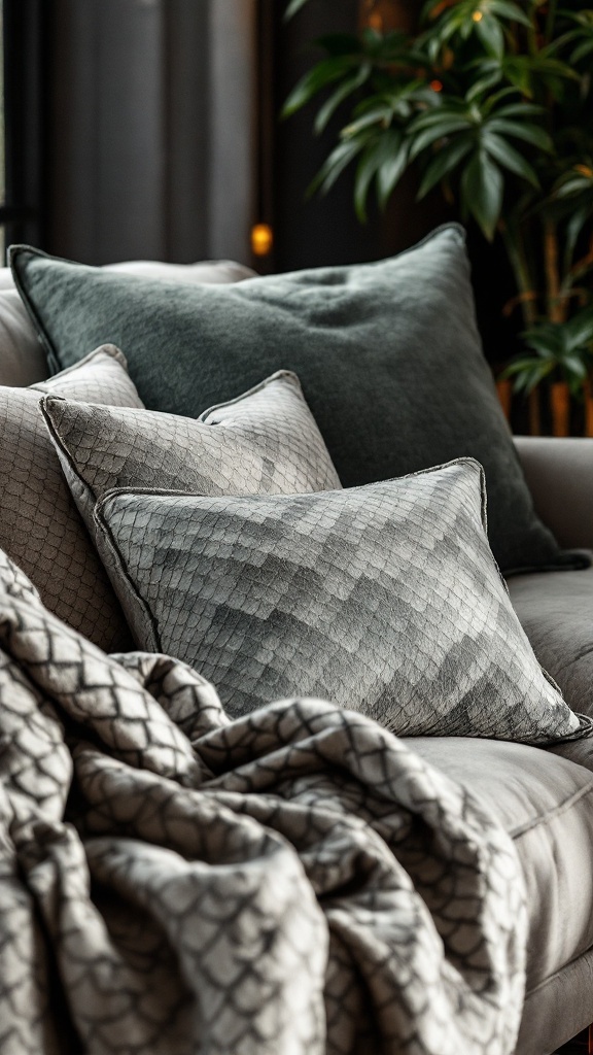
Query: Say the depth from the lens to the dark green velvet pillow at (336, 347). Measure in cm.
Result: ~173.2 centimetres
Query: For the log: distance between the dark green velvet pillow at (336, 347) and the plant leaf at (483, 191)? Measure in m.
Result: ~0.718 metres
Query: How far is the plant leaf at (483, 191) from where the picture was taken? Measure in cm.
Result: ~236.0 centimetres
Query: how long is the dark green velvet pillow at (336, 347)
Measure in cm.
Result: ~63.0 centimetres
